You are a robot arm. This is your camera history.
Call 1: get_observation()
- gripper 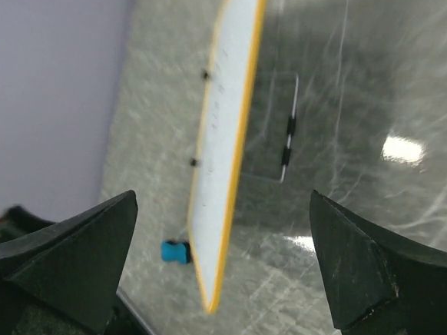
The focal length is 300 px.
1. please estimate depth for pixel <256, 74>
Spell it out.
forty-six centimetres
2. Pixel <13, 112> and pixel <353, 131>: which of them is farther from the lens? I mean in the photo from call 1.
pixel <13, 112>
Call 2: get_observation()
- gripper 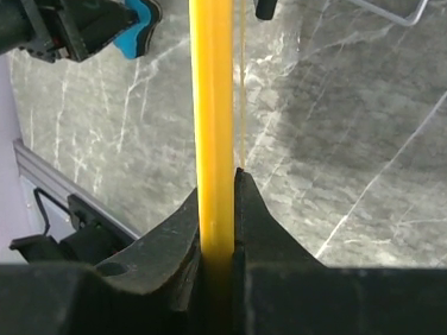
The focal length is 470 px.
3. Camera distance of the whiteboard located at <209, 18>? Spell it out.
seven centimetres
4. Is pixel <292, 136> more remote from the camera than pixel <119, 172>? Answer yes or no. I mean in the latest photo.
no
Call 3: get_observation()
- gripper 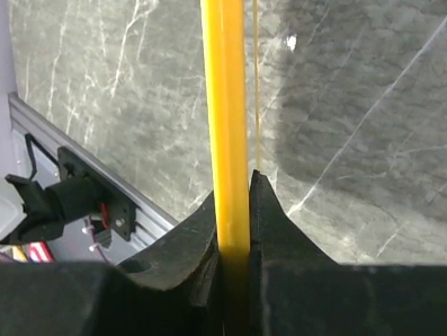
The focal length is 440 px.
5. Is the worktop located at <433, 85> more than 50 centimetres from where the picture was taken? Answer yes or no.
no
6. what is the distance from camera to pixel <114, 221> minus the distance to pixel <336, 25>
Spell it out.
thirty-five centimetres
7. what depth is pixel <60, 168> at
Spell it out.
seventy-four centimetres
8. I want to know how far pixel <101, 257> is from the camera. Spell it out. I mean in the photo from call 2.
seventy-one centimetres
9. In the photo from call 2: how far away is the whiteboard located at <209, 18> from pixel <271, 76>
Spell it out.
thirty-three centimetres
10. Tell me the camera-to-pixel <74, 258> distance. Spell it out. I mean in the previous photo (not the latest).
sixty-eight centimetres
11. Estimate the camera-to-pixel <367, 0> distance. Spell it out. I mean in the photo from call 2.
thirty-one centimetres
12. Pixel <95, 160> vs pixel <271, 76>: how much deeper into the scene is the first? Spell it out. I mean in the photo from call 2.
twenty-nine centimetres
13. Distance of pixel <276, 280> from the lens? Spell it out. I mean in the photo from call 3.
three centimetres
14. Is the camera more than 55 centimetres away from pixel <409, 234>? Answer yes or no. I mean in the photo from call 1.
no
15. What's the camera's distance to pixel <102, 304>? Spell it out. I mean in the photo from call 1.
eleven centimetres
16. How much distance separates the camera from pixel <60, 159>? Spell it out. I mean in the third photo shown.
seventy-four centimetres
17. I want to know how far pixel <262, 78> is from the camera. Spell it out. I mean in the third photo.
thirty-nine centimetres
